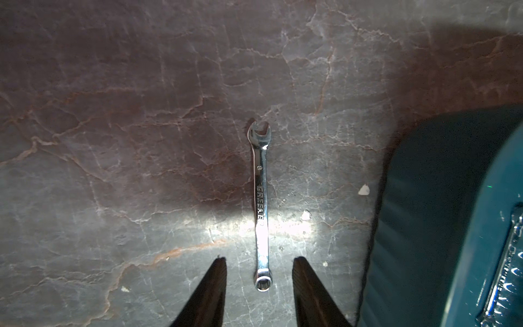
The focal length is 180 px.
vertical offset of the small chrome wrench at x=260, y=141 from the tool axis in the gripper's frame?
4.3 cm up
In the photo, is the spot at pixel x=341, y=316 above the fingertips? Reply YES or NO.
NO
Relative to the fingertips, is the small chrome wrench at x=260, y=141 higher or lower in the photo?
higher
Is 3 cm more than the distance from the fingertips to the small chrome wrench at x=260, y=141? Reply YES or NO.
NO
